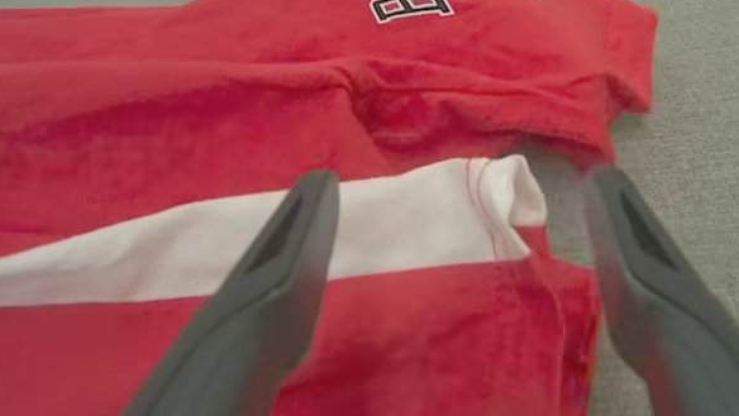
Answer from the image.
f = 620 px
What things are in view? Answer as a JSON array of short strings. ["red fabric with a white stripe and a dark letter with a white outline", "two grey gripper jaws", "grey textured surface"]
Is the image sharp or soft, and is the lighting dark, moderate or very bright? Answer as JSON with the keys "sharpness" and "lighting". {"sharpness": "soft", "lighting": "moderate"}
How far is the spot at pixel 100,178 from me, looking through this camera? 18.4 cm
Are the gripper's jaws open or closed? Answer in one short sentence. The gripper's jaws are open.
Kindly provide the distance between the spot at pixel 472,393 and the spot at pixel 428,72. 9.3 cm
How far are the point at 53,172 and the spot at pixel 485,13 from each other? 13.6 cm
